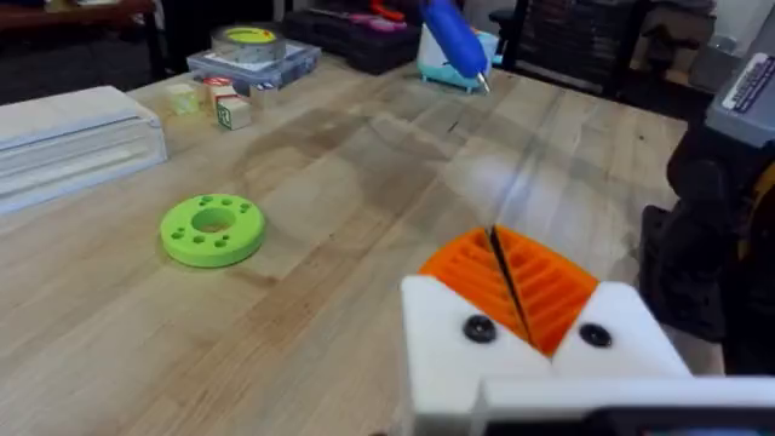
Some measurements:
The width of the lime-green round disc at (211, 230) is 87 mm.
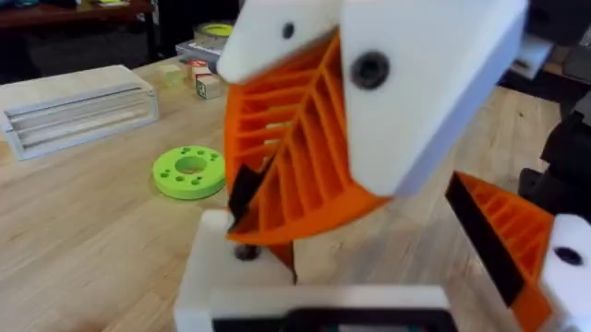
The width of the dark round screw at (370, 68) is 12 mm.
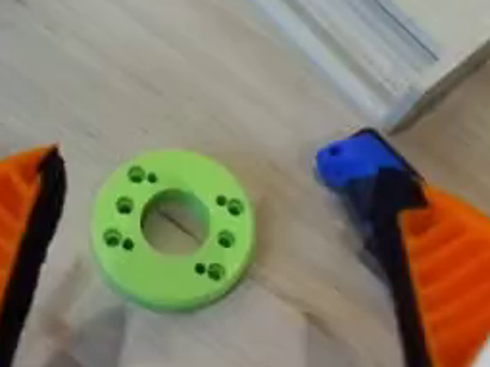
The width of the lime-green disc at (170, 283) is 85 mm.
